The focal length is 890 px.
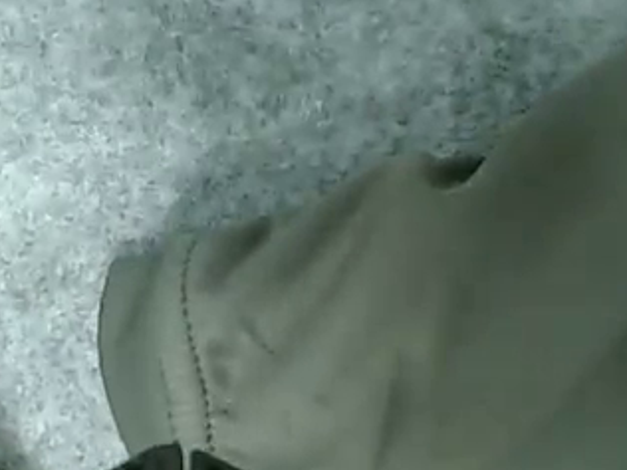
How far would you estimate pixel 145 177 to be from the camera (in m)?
0.178

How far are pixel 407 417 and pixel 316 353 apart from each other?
0.079 ft

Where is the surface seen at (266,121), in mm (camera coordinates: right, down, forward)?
(-9, -22, 177)

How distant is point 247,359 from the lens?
181 millimetres

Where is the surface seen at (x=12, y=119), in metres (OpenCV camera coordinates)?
(-0.059, -0.023, 0.174)

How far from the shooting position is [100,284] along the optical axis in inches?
7.14

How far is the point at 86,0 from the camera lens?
17.0 cm

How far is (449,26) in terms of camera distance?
17.5cm

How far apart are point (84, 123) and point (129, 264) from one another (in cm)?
2.9

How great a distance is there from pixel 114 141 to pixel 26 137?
0.017 metres

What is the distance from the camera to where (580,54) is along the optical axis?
6.98 inches

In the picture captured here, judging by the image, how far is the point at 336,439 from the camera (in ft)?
0.608

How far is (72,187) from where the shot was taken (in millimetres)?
177

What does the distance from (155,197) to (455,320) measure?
0.214 ft

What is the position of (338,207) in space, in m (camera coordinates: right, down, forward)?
(0.005, -0.005, 0.176)

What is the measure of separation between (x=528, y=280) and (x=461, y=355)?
20mm

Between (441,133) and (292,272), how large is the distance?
0.039 meters

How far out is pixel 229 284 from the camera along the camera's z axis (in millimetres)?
178
